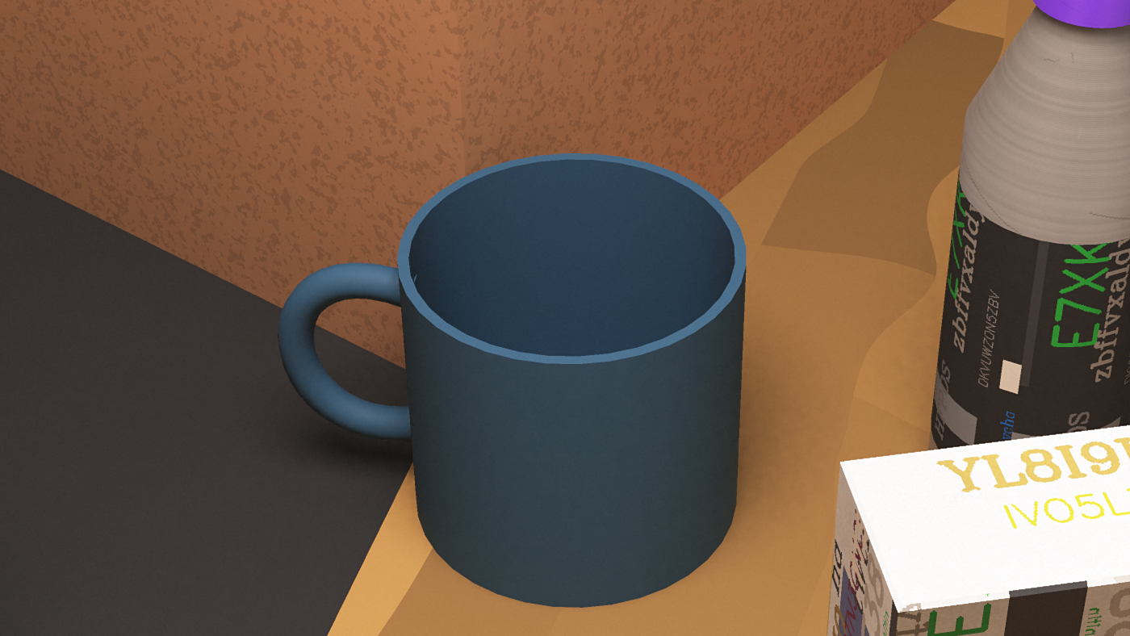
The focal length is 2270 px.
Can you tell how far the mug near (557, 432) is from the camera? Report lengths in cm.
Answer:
57.3 centimetres
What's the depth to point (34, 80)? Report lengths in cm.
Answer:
73.6 centimetres
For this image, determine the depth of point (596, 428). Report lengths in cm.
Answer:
57.2 centimetres
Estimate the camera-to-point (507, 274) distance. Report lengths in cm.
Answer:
64.7 centimetres
